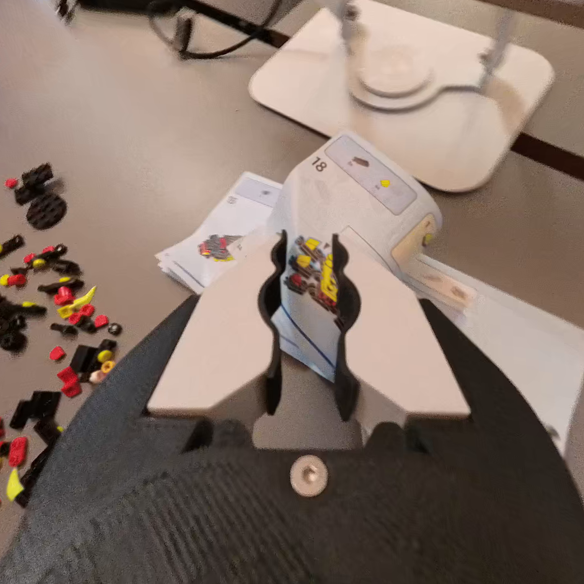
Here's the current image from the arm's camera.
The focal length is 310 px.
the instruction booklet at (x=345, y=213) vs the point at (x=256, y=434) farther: The point at (x=256, y=434)
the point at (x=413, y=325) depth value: 8.3 centimeters
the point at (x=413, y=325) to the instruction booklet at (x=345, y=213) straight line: 7.5 centimeters
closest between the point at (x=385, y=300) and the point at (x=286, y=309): The point at (x=385, y=300)
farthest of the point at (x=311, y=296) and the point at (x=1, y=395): The point at (x=1, y=395)
